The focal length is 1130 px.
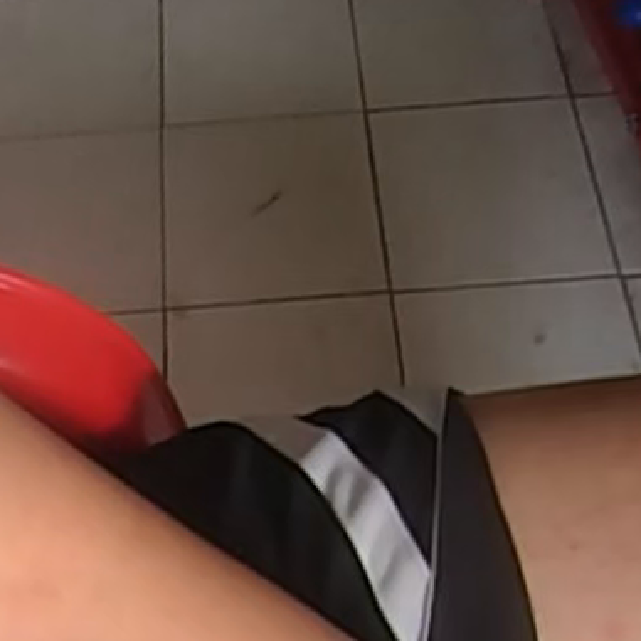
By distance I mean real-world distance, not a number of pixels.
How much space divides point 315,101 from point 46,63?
10.68 inches

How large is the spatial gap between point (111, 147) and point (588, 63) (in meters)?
0.45

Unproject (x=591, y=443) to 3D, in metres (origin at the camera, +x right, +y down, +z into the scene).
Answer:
(0.085, 0.037, 0.371)

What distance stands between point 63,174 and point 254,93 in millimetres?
198

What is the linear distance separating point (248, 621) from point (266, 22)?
34.65 inches

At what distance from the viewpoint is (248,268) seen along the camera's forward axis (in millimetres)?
990

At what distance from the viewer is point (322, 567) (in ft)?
1.16

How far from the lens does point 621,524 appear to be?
0.35 meters

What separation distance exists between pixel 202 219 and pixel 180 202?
0.089 ft

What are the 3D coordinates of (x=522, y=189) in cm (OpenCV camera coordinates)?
(18.0, -11.9, 101.7)

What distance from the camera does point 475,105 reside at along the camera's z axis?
105.0 centimetres

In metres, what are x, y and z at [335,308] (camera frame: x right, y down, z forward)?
(0.012, -0.012, 0.979)

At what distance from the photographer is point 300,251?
995 millimetres

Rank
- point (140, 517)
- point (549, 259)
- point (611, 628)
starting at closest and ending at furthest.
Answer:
point (140, 517) < point (611, 628) < point (549, 259)

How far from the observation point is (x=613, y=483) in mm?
360

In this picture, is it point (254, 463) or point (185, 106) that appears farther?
point (185, 106)

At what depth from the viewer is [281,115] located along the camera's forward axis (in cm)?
105.6

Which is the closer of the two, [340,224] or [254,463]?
[254,463]

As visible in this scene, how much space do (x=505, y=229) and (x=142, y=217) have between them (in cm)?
32.5

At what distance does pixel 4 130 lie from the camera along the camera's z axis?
3.469 ft

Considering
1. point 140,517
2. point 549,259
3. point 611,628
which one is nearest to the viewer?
point 140,517

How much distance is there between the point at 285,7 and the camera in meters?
1.10

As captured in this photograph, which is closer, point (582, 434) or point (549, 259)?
point (582, 434)
